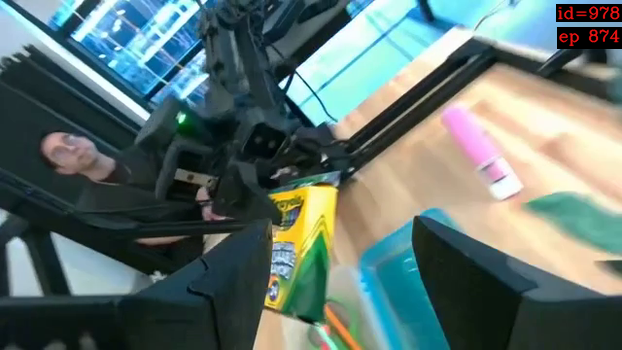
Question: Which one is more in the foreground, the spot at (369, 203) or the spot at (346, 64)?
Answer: The spot at (369, 203)

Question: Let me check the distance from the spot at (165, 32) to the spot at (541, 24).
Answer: 297 cm

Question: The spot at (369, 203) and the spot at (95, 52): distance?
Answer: 347 cm

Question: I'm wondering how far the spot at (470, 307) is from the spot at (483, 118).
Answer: 49 cm

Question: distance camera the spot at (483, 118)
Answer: 49 cm

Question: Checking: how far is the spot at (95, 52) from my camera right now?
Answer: 294 cm

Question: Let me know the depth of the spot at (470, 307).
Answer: 7 cm

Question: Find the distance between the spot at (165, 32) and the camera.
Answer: 294 cm

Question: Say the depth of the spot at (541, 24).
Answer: 166 cm

